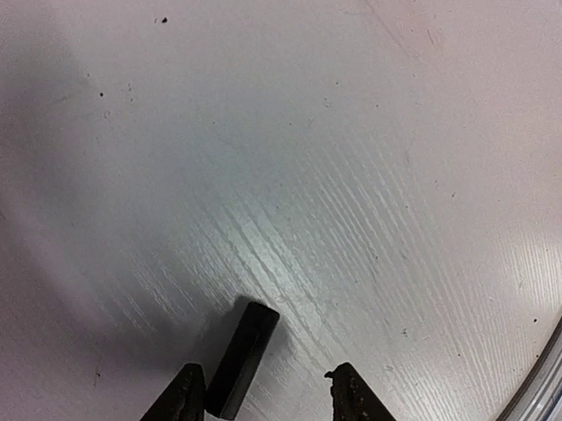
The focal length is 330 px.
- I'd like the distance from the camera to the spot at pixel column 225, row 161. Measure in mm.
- 101mm
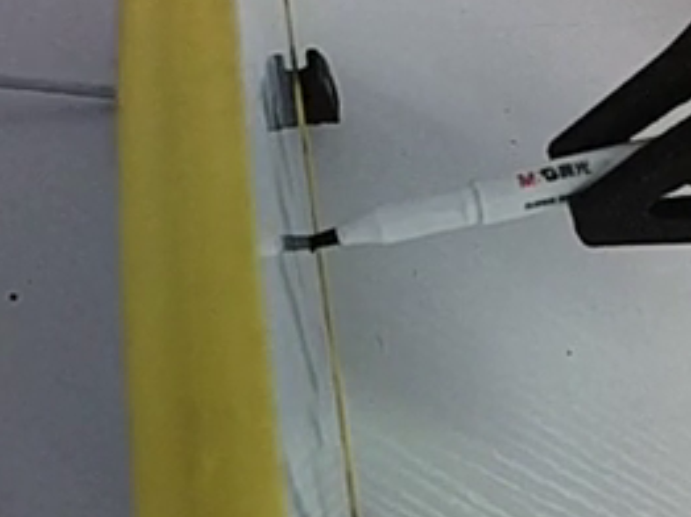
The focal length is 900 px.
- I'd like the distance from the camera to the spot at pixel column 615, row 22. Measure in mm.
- 410mm
